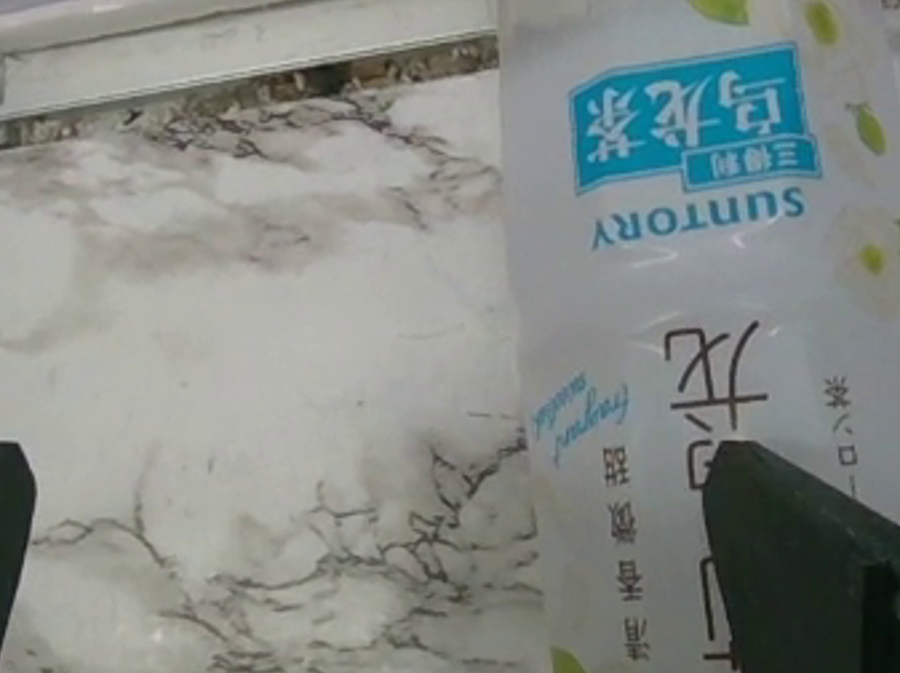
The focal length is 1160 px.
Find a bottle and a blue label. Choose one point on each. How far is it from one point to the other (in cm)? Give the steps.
Bottle: pixel (717, 228), depth ≈ 15.7 cm
Blue label: pixel (701, 121), depth ≈ 16.0 cm
Offset in the image plane ≈ 1.5 cm
Depth offset = 16.0 − 15.7 = 0.3 cm
Straight-line distance = √(offset in the image plane² + depth offset²) = √(1.5² + 0.3²) = 1.5 cm
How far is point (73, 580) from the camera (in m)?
0.247
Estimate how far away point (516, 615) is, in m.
0.218
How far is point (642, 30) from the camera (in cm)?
16.5
